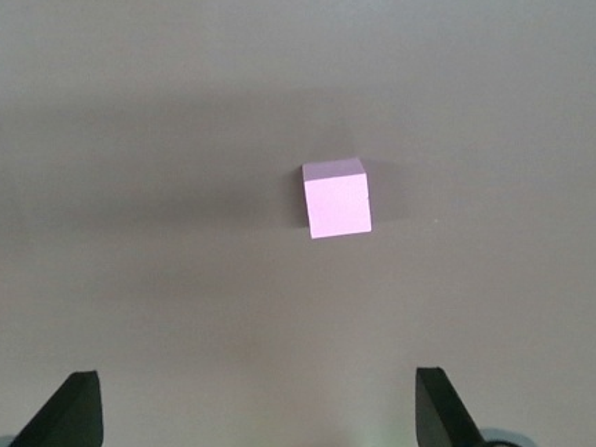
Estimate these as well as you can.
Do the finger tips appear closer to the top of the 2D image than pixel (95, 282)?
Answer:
No.
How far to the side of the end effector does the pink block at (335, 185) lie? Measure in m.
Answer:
Right 0.054 m.
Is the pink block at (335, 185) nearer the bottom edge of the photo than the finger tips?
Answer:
No.
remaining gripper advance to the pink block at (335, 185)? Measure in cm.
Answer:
35.2 cm.
